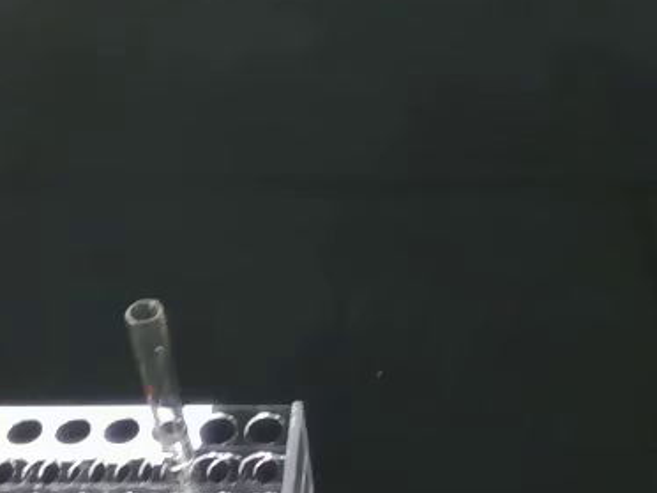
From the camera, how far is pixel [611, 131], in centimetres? 83.0
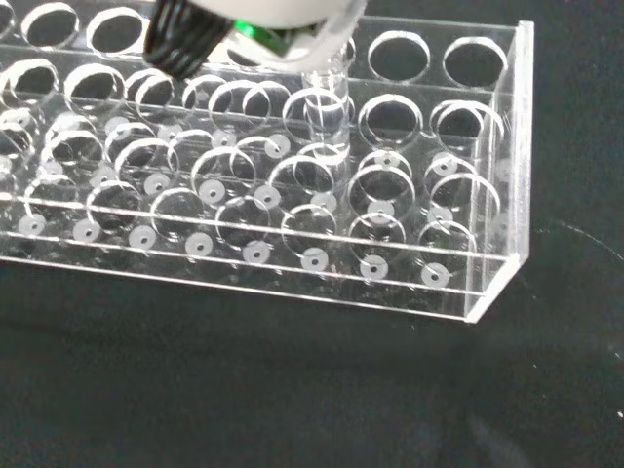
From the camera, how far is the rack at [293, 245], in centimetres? 24.1
